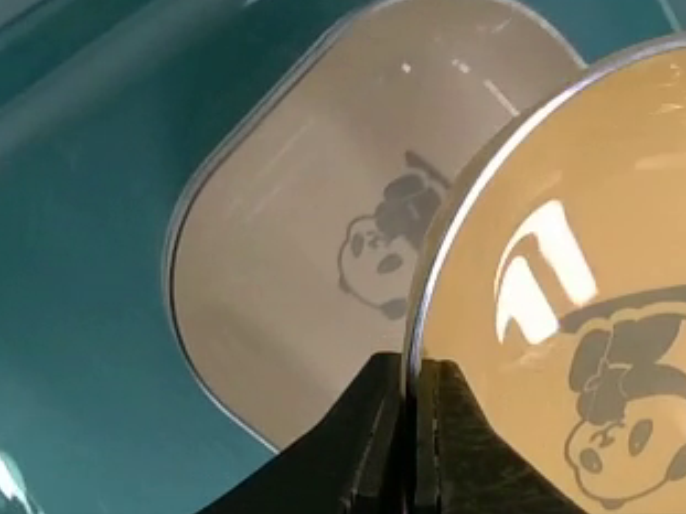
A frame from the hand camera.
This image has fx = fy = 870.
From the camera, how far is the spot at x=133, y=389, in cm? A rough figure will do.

29

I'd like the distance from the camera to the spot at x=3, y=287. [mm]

273

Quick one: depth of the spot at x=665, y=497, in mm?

189

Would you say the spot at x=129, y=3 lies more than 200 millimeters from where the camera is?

yes

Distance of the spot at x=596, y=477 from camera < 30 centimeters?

yes

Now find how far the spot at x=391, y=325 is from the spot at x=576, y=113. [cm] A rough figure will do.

13

